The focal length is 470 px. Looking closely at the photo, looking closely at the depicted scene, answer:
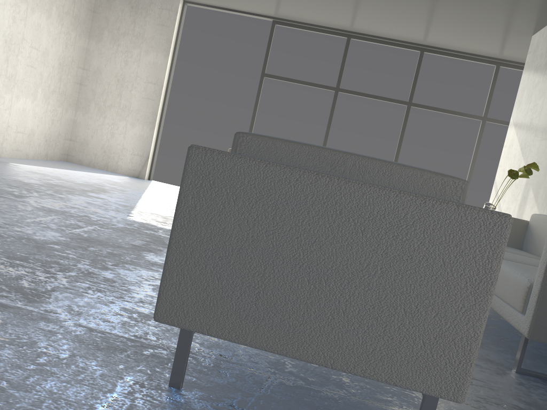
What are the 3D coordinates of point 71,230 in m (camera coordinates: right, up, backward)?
(-1.10, -0.14, -2.58)

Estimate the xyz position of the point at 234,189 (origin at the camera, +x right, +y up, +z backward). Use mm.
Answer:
(-91, 35, -1099)

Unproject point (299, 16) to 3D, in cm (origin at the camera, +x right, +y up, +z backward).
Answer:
(34, 240, -603)

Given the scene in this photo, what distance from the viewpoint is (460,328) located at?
3.44 feet

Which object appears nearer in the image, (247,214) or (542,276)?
(247,214)

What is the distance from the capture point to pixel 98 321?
146 centimetres

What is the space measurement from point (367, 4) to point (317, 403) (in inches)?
189

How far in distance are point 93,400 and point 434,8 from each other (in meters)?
4.97

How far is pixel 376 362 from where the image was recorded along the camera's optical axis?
3.53ft

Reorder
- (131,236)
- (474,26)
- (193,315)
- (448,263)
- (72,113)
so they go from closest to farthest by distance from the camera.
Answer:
1. (448,263)
2. (193,315)
3. (131,236)
4. (474,26)
5. (72,113)

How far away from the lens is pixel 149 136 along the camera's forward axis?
650 cm

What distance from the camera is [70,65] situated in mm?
6285

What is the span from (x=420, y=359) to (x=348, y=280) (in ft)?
0.77

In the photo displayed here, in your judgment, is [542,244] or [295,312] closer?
[295,312]

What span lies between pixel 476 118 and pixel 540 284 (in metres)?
4.80

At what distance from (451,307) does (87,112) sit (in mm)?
6475

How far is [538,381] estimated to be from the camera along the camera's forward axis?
180 cm

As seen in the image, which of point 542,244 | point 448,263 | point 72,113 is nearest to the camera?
point 448,263

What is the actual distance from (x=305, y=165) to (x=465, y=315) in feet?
1.62

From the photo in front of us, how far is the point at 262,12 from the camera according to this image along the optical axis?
6.21 meters

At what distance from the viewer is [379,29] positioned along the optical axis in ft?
19.2

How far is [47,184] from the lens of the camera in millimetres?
4096

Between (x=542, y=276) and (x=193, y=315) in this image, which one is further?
(x=542, y=276)
